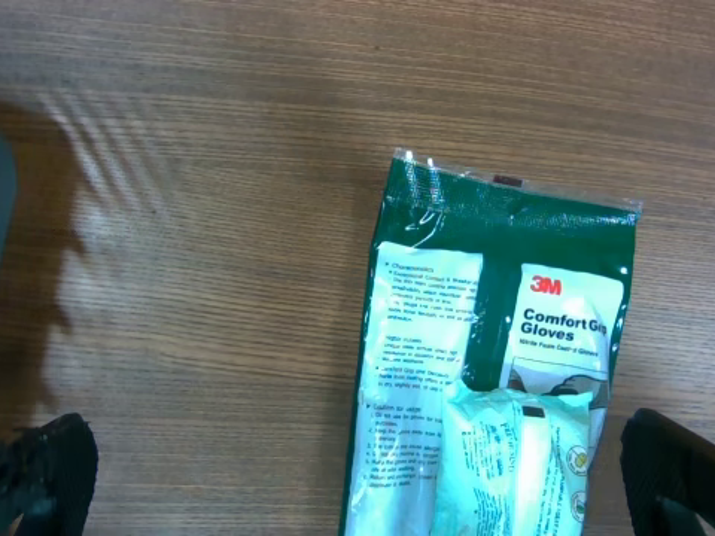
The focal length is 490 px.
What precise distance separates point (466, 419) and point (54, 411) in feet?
0.63

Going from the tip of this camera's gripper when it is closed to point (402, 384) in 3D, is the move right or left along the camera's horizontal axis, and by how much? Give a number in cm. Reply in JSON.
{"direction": "right", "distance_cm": 2.0}

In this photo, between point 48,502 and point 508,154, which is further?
point 508,154

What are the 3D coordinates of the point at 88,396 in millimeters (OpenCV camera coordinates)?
(-128, 61, 232)

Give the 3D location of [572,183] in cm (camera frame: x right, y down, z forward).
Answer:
(11.7, -4.6, 25.8)

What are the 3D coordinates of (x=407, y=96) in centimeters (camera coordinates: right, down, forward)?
(2.6, -9.0, 25.3)

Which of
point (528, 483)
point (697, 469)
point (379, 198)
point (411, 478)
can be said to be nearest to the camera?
point (697, 469)

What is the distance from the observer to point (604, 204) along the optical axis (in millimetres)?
241

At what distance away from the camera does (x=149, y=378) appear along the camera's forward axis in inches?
9.23

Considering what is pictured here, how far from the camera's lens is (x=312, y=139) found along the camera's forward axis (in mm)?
247

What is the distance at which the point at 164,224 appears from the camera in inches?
9.40

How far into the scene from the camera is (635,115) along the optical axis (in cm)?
26.3

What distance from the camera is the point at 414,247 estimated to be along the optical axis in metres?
0.23

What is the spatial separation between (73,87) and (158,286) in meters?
0.11

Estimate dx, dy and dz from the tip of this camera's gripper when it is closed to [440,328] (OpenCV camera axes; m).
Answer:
(0.038, -0.005, 0.136)

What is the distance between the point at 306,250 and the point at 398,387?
0.08 meters

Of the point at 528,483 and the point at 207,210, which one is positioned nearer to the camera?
the point at 528,483

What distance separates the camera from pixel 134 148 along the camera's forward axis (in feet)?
0.79

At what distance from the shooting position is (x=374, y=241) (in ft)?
0.77

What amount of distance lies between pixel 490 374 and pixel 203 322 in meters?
0.14

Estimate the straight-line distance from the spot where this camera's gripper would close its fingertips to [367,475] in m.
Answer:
0.14

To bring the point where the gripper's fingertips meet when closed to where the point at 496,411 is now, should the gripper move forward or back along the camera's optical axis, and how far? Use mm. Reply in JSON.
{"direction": "forward", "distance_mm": 114}

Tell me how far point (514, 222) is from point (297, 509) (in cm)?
17.7

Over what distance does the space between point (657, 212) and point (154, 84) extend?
10.82 inches

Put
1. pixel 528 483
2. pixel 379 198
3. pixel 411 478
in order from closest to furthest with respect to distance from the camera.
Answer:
pixel 528 483 → pixel 411 478 → pixel 379 198

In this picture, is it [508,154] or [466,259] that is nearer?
[466,259]

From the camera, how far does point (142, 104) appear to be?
9.48 inches
